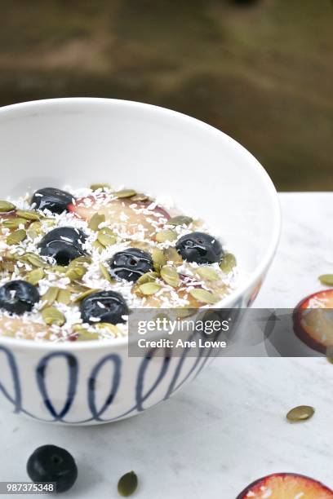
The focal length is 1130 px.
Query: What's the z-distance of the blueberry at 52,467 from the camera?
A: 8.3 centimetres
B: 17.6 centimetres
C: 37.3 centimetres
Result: C
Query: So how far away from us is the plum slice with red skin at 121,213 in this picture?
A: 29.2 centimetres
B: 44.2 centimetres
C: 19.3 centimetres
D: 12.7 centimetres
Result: B
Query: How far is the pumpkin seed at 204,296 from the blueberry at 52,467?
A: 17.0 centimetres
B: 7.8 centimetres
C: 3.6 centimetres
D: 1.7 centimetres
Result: B
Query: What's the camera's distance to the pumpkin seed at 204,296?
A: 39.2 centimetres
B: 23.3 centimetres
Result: A
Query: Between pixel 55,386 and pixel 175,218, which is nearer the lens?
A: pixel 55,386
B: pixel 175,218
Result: A
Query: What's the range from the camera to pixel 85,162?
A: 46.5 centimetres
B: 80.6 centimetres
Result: A
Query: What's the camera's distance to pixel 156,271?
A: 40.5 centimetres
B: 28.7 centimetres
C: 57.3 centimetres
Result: A
